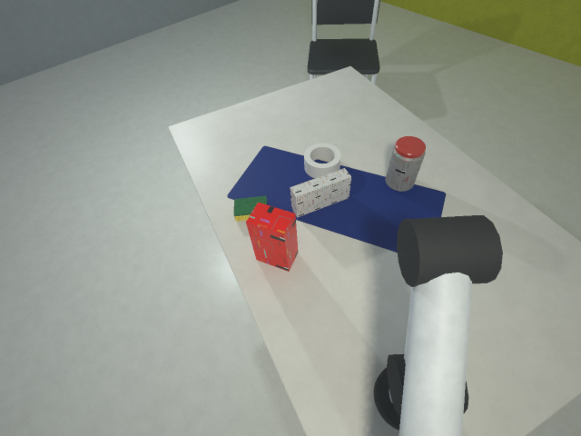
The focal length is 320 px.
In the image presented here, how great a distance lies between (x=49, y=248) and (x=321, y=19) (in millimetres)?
2155

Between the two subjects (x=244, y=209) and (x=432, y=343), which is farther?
(x=244, y=209)

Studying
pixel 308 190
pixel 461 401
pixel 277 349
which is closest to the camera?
pixel 461 401

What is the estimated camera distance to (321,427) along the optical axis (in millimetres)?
599

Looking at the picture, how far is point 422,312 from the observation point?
378mm

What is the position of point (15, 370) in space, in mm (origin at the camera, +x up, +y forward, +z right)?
(-674, 1418, -1217)

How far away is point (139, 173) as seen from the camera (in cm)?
214.8

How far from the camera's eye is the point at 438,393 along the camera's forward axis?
351 mm

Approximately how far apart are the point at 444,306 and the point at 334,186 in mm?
535

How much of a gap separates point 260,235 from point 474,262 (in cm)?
44.5

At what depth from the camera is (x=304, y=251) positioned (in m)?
0.834

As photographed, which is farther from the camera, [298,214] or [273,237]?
[298,214]

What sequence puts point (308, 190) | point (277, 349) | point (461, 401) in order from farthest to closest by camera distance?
point (308, 190) > point (277, 349) > point (461, 401)

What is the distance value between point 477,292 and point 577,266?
0.854ft

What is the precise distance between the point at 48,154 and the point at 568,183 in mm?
3429

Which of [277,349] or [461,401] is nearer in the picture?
[461,401]

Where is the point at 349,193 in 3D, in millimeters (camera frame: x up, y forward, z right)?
(71, 914, 167)

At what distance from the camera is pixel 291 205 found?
2.984 feet

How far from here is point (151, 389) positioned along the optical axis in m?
1.340

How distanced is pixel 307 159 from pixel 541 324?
0.697m

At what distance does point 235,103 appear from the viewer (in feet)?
8.481

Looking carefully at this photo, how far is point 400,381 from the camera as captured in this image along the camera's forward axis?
0.467 m

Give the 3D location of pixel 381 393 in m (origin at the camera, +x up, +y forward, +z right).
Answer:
(-0.328, 0.597, 0.170)
